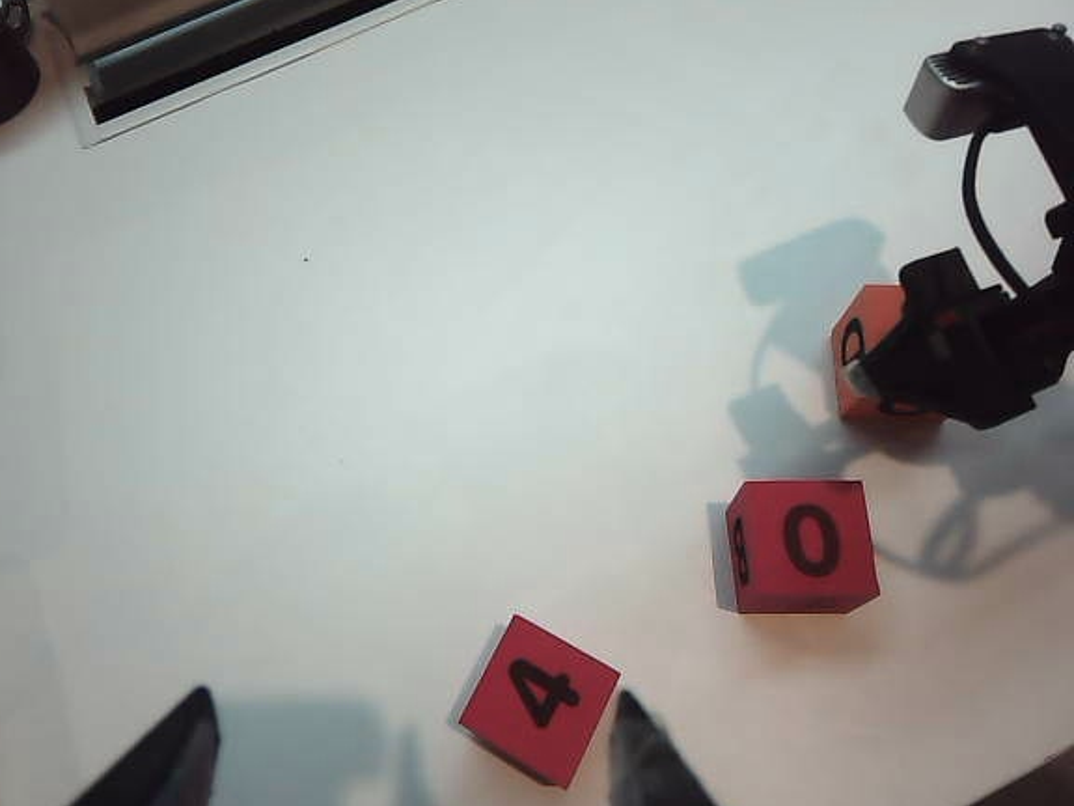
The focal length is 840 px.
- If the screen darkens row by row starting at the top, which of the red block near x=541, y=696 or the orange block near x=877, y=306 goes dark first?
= the orange block
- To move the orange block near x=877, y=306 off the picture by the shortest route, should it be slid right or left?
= right
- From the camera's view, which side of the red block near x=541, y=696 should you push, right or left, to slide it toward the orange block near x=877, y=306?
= left
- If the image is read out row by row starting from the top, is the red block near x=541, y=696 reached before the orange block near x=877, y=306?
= no
